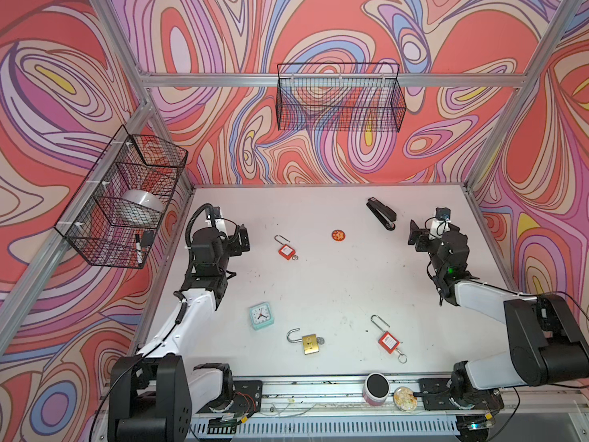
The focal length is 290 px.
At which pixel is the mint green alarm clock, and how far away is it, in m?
(262, 317), 0.858 m
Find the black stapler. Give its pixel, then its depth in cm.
(387, 216), 108.3 cm
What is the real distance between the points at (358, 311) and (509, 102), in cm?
86.7
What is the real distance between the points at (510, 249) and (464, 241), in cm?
47.7
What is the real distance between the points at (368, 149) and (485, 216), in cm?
55.0
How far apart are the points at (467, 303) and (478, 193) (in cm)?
75.6
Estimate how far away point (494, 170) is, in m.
1.128
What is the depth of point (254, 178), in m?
1.251
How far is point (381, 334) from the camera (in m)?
0.847
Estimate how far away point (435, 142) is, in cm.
114.2
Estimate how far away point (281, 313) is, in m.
0.909
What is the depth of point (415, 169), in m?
1.241
